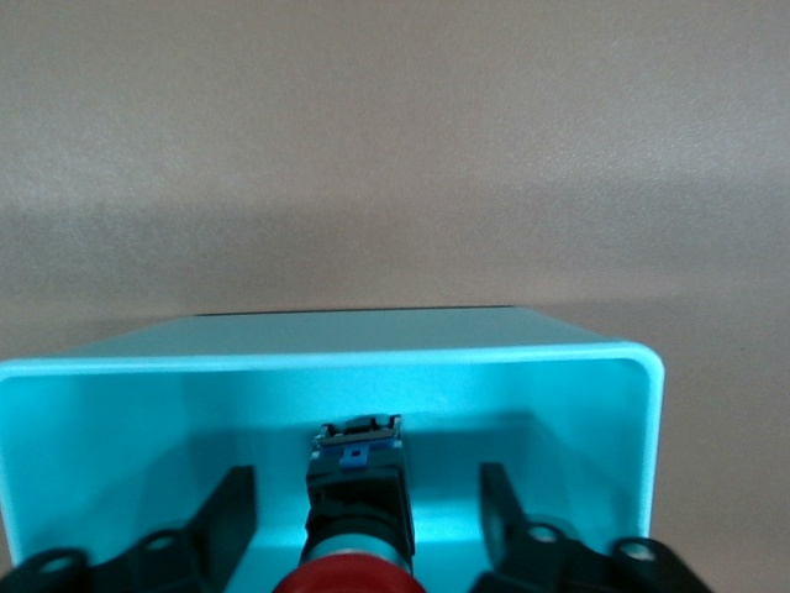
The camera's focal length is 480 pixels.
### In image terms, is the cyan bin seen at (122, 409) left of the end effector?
yes

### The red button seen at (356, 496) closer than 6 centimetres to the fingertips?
yes

